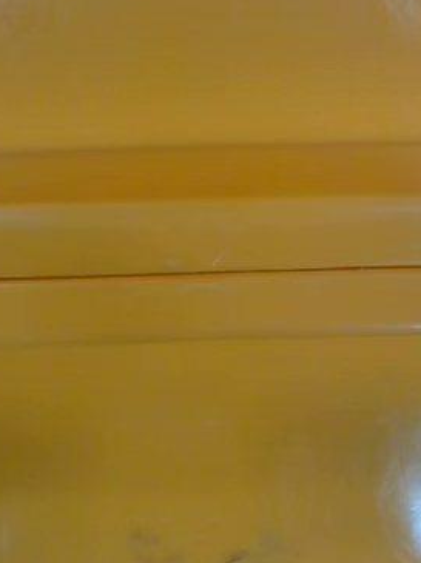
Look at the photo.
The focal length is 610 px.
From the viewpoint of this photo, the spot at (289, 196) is 0.12 m away.
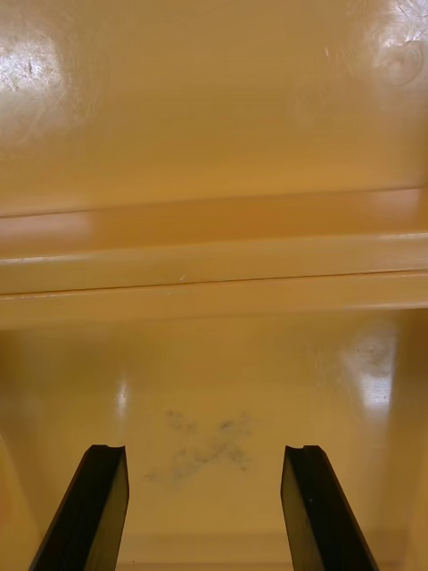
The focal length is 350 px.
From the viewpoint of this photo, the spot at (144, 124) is 0.17 m away.
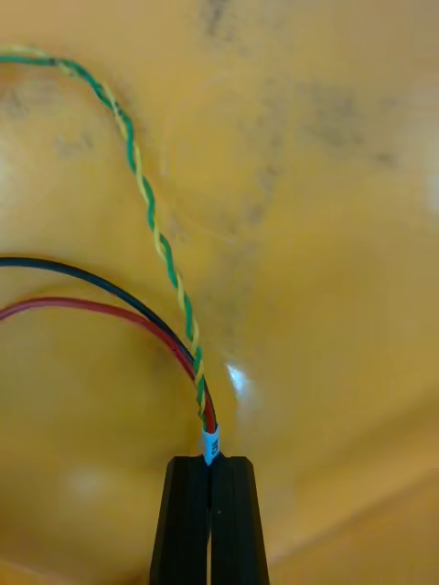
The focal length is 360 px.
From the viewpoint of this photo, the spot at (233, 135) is 0.07 m away.
